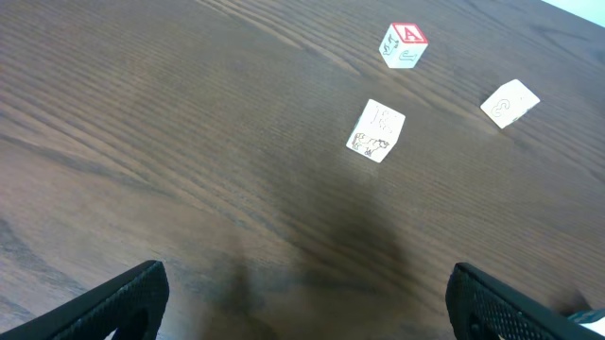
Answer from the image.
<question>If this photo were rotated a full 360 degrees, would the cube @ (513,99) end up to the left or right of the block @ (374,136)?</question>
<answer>right</answer>
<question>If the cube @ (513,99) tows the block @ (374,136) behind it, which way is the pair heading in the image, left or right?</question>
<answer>right</answer>
